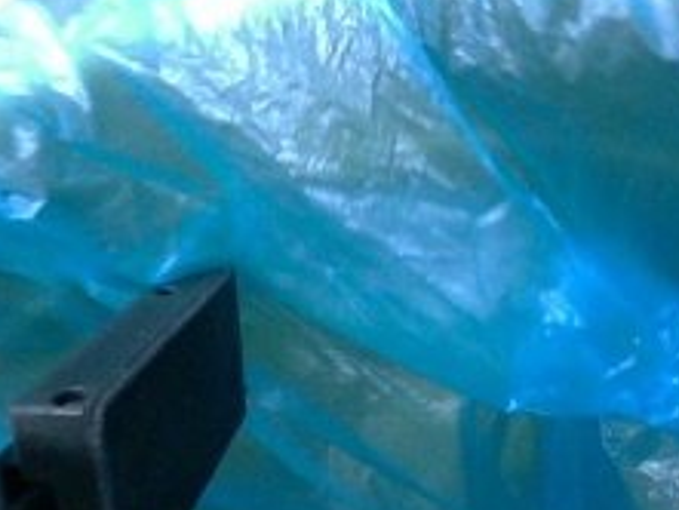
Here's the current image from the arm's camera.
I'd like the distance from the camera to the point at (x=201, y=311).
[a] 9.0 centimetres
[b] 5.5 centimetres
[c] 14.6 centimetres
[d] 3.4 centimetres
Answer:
a
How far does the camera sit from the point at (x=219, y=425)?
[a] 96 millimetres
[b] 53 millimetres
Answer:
a
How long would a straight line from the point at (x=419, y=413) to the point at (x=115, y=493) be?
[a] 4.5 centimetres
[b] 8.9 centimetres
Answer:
a
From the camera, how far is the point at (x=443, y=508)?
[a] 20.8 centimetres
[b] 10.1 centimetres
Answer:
b
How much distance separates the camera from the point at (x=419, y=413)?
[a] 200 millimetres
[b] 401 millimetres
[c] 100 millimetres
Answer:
c
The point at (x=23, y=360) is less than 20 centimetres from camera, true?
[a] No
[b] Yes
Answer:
b
